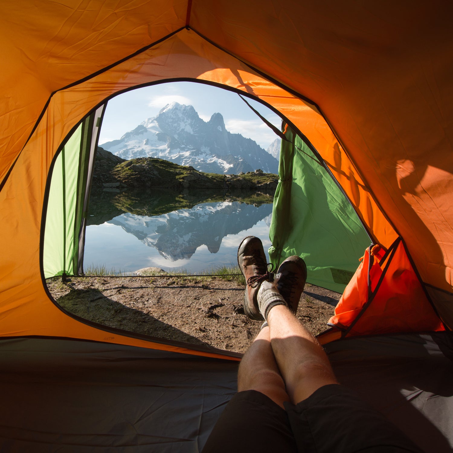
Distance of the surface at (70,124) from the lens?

Relative to the camera, the surface at (70,124) sits at a depth of 1033 mm.

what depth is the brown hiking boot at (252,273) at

Along the camera's viewing axis, the brown hiking boot at (252,273) is 1143 mm out.

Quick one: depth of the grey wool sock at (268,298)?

The estimated depth of the grey wool sock at (268,298) from the camera is 973 mm.

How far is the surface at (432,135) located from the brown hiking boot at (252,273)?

A straight line from the surface at (432,135) to the brown hiking boot at (252,273) would be 635 mm long.

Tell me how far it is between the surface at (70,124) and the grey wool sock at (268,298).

The segment joining the surface at (70,124) and the grey wool sock at (268,298) has a length of 774 mm.

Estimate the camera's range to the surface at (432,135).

The surface at (432,135) lies at roughly 766 mm from the camera.

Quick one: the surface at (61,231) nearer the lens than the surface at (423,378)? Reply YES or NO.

NO

